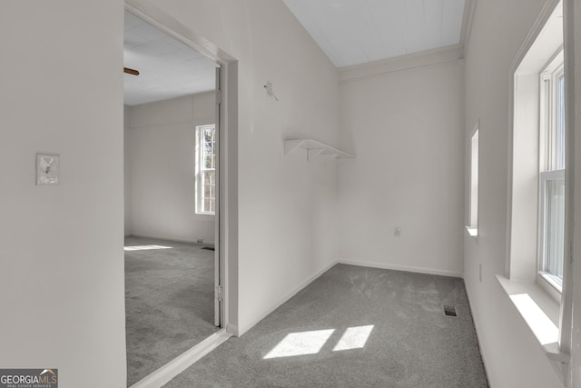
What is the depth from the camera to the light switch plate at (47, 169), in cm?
116.5
